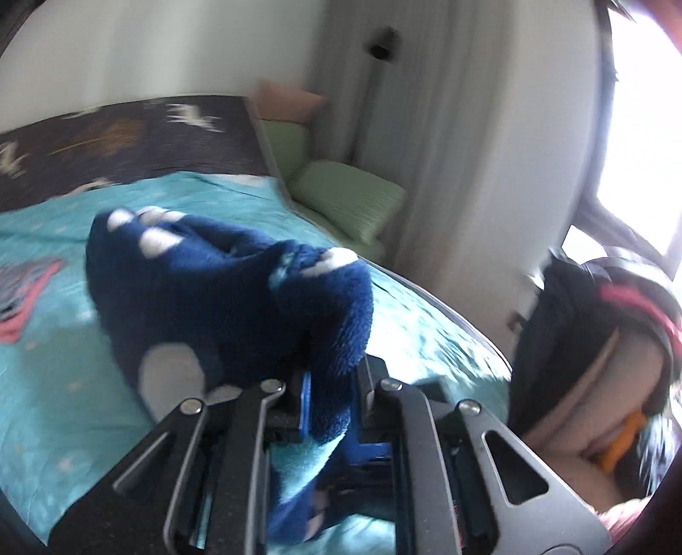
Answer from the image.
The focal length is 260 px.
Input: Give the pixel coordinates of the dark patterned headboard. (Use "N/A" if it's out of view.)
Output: column 127, row 141
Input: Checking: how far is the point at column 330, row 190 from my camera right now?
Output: 116.3 centimetres
